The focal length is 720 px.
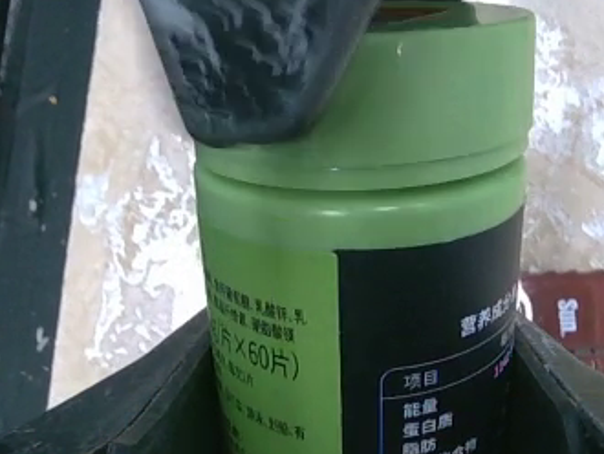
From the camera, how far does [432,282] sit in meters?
0.089

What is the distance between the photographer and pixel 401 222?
0.085m

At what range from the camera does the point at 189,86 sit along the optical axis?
0.068 metres

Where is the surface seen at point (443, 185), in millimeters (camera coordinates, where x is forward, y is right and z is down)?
(86, 17, -5)

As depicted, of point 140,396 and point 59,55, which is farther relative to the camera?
point 59,55

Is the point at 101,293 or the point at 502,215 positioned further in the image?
the point at 101,293

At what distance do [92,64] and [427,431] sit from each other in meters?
0.252

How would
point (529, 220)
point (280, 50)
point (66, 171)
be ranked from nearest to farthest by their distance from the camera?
1. point (280, 50)
2. point (529, 220)
3. point (66, 171)

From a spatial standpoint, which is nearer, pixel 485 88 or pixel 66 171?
pixel 485 88

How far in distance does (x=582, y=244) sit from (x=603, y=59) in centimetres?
7.8

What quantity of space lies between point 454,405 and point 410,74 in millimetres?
47

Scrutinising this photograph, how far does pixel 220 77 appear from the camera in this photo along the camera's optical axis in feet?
0.219

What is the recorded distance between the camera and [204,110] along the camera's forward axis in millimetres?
69

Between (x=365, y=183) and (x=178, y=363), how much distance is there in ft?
0.144

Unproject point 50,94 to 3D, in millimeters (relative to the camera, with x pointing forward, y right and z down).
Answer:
(311, -104, -55)

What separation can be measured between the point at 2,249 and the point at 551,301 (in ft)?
0.724

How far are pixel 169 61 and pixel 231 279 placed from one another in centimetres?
3.6

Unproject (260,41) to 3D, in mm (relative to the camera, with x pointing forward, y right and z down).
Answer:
(64, -4, -16)

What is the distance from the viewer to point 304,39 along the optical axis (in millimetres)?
63

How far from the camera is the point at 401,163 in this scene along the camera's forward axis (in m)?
0.083

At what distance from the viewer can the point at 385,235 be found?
0.279 ft

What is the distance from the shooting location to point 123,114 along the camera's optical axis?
29.7cm

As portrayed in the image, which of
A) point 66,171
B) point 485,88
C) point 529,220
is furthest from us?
point 66,171
